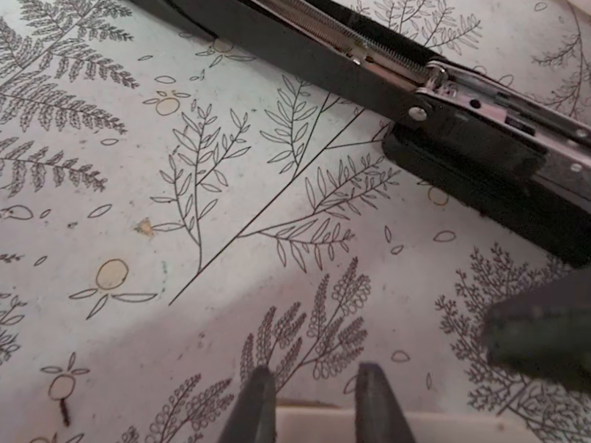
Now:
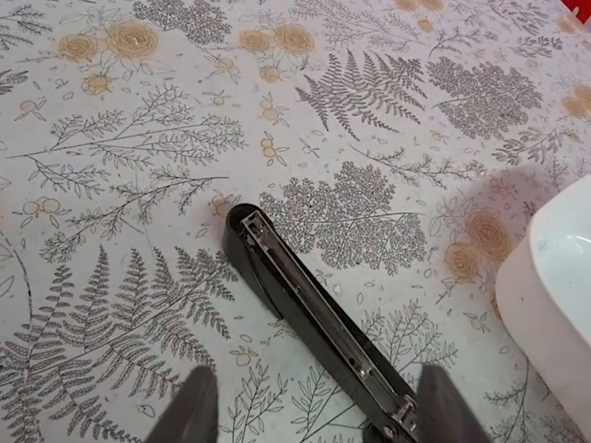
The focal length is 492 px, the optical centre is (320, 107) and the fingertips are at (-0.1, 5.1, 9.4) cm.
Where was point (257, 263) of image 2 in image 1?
out of view
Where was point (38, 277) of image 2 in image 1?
out of view
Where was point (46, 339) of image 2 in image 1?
out of view
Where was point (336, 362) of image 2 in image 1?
[314, 55]
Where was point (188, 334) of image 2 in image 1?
[64, 97]
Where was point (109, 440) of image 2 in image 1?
out of view
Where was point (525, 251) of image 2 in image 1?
out of view
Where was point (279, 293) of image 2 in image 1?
out of view
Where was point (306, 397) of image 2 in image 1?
[282, 126]
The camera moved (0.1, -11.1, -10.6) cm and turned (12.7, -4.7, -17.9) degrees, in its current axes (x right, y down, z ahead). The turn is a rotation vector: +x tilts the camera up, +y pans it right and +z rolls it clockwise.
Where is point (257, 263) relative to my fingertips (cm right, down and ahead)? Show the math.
Match in image 1: out of view, so can't triangulate
Estimated depth ≈ 29.7 cm
Right of the camera ≈ -3.8 cm
Down from the camera ≈ 8.7 cm
Offset = (right, down, depth) − fingertips = (-3.8, 8.7, 29.7) − (-0.1, 5.1, 9.4) = (-3.7, 3.6, 20.3) cm
Is that point where the fingertips would close? no
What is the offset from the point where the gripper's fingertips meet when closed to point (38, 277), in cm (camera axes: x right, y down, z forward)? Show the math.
Match in image 1: out of view, so can't triangulate
Estimated depth ≈ 27.5 cm
Right of the camera ≈ -15.7 cm
Down from the camera ≈ 8.8 cm
Offset = (right, down, depth) − fingertips = (-15.7, 8.8, 27.5) − (-0.1, 5.1, 9.4) = (-15.6, 3.7, 18.1) cm
Is that point where the fingertips would close? no
